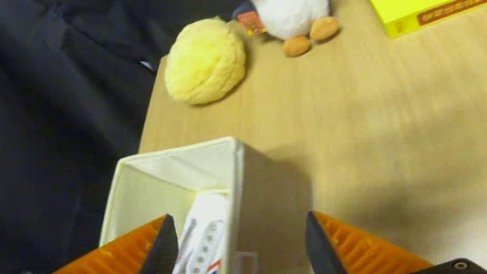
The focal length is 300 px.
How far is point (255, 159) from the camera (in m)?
0.248
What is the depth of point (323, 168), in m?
0.355
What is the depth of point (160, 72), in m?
0.741
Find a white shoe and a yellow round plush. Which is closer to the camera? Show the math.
White shoe: pixel (199, 260), depth ≈ 32.2 cm
Yellow round plush: pixel (207, 55), depth ≈ 47.2 cm
Depths: 32.2 < 47.2
Closer: white shoe
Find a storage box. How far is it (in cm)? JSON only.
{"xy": [162, 178], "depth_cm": 37.0}
